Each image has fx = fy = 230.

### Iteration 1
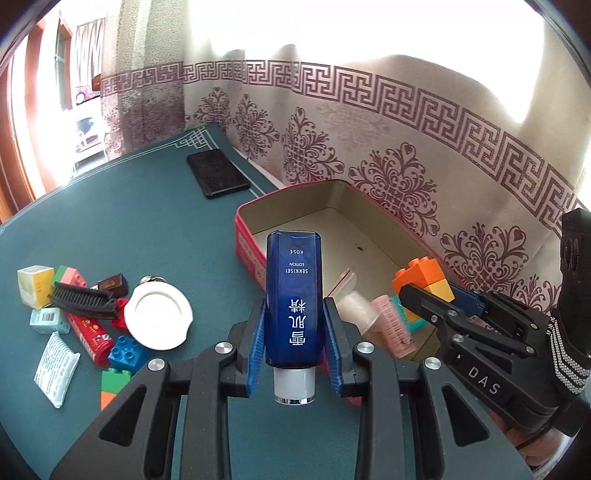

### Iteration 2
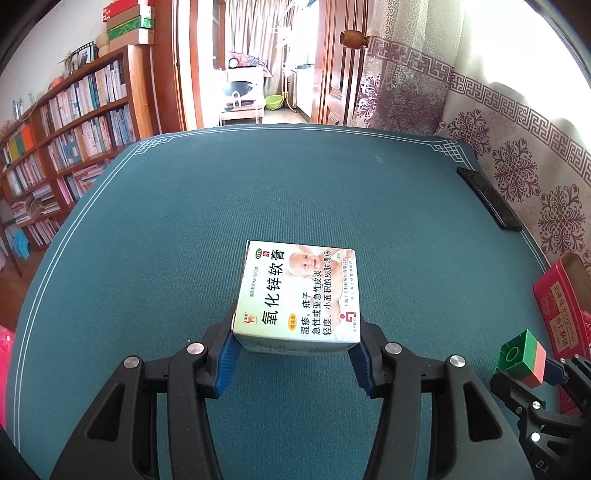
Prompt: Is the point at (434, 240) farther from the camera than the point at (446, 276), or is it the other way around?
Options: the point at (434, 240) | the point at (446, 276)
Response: the point at (434, 240)

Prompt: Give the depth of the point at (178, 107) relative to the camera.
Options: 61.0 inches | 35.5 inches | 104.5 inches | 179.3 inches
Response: 35.5 inches

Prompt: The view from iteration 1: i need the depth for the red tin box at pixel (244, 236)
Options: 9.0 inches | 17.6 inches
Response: 9.0 inches

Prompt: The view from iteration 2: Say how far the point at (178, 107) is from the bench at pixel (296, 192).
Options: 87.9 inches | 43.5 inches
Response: 43.5 inches

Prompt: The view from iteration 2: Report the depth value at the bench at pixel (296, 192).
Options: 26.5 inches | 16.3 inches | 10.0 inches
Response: 10.0 inches

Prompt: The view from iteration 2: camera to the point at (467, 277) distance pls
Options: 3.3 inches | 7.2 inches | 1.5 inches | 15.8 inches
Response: 7.2 inches

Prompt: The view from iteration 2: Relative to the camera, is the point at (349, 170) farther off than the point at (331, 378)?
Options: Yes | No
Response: Yes

